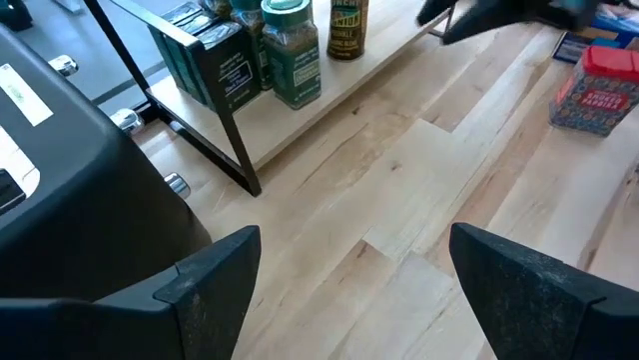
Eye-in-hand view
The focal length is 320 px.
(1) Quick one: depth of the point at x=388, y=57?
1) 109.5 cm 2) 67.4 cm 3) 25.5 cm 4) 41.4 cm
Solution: 4) 41.4 cm
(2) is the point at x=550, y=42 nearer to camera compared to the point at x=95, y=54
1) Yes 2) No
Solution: 1) Yes
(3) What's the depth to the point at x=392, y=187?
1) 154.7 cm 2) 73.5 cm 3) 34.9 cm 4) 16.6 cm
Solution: 3) 34.9 cm
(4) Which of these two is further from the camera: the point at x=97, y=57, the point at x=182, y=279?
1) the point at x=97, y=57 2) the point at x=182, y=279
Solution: 1) the point at x=97, y=57
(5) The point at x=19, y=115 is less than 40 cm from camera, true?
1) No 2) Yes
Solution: 2) Yes
